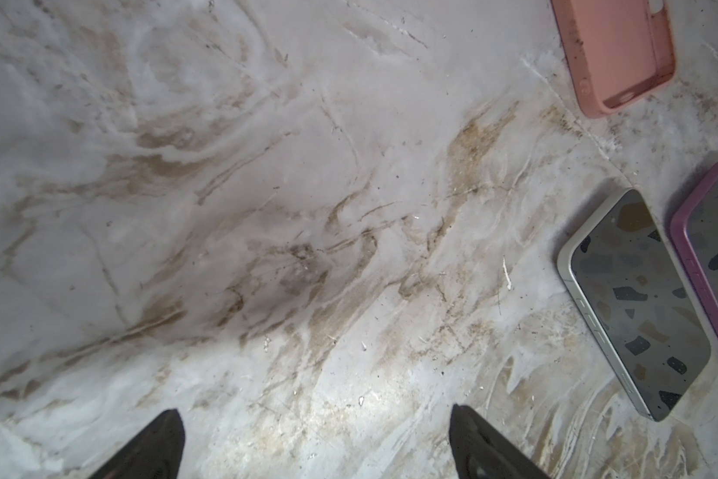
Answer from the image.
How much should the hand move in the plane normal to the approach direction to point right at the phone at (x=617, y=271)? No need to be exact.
right 19 centimetres, up 0 centimetres
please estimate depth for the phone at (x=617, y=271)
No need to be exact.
18 centimetres
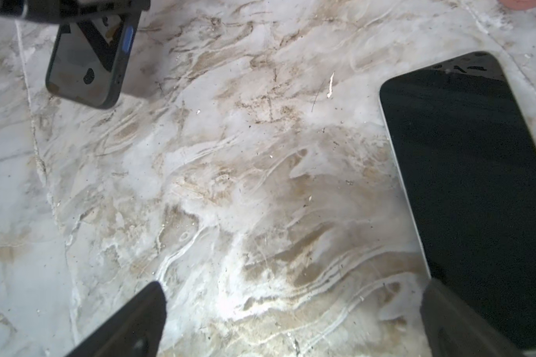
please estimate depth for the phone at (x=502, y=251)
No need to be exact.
13 centimetres
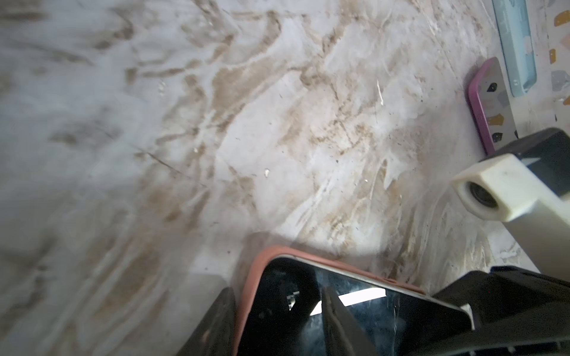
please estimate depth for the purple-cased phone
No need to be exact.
21 centimetres
